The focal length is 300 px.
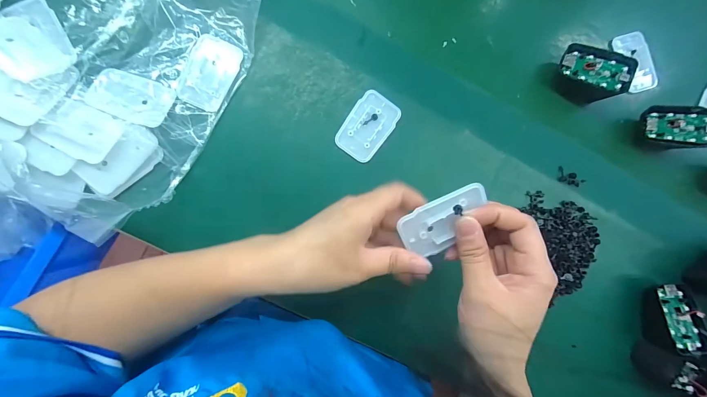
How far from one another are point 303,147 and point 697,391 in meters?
0.479

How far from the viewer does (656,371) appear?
0.323 m

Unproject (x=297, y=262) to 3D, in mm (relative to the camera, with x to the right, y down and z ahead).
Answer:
(-35, 41, 192)

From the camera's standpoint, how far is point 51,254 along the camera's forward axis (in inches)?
15.07

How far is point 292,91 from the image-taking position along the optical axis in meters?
0.305

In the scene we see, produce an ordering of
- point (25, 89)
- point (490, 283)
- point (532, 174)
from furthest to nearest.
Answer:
point (532, 174) → point (25, 89) → point (490, 283)

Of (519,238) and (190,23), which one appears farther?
(190,23)

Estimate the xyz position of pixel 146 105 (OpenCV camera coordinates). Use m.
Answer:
(-0.190, -0.085, 0.277)

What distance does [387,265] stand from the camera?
21.4cm

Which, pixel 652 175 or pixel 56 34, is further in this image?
pixel 652 175

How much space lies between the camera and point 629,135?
1.179 ft

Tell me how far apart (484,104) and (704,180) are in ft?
0.931

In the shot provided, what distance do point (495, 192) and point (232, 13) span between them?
0.326 m

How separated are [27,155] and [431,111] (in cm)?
37.6

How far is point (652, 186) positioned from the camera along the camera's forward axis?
354 mm

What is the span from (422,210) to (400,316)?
0.161 meters

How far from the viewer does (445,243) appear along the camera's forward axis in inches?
9.04

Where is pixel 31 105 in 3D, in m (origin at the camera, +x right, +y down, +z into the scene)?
(-0.270, -0.078, 0.253)

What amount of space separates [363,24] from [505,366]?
1.078ft

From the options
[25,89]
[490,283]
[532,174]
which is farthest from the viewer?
[532,174]

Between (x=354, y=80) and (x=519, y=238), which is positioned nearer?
(x=519, y=238)

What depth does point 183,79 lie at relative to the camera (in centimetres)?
28.7

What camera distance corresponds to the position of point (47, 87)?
25.6 centimetres
